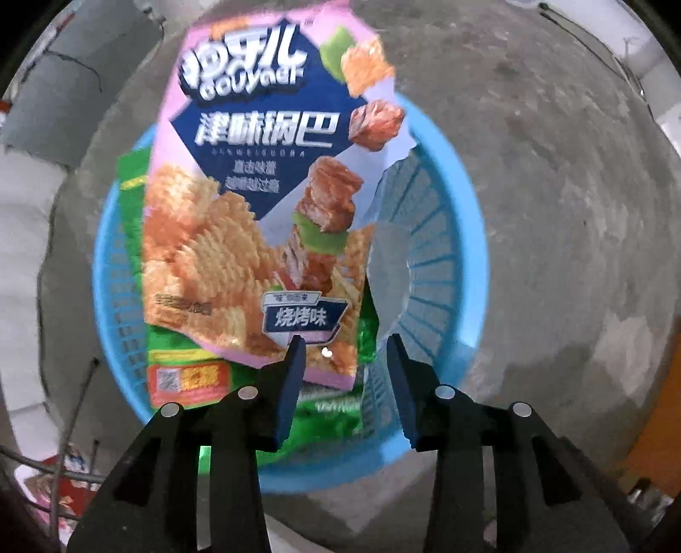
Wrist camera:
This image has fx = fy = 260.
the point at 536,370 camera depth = 0.23 m.
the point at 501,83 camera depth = 0.23 m.
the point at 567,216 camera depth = 0.22 m.
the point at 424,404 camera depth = 0.07 m.
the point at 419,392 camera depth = 0.08 m.
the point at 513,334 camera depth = 0.23 m.
